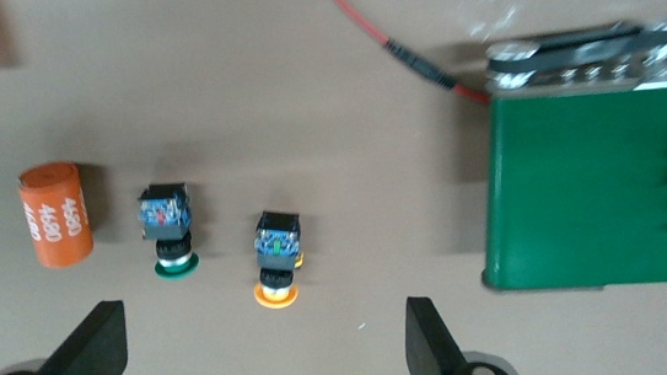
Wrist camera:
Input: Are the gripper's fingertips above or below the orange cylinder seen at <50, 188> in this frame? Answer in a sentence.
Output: The gripper's fingertips appear below the orange cylinder seen at <50, 188> in the frame.
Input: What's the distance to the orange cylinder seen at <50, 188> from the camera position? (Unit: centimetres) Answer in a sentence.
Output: The depth is 37.7 centimetres.
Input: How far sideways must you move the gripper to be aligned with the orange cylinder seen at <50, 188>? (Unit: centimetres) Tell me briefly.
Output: Probably 18.7 centimetres left.
